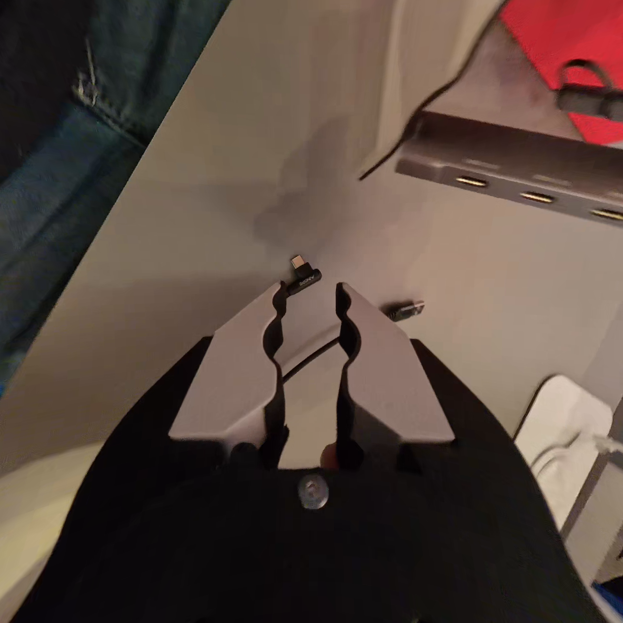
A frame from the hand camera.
> Distance of the spot at pixel x=513, y=155 from the lens?
7.6 cm.
> What's the camera's distance to the spot at pixel x=305, y=325?
18.9 cm.
> I'm trying to tell which is farther from the camera, the spot at pixel x=445, y=357 or the spot at pixel x=5, y=253.
The spot at pixel x=445, y=357.
> Tell me the distance from the camera to the spot at pixel x=20, y=322.
17.9 cm.
> Is it more than 30 cm from the camera to the spot at pixel x=267, y=160? Answer yes or no.
No.
> how far away is the spot at pixel x=487, y=111 from the camera in this shot
21.2 cm.
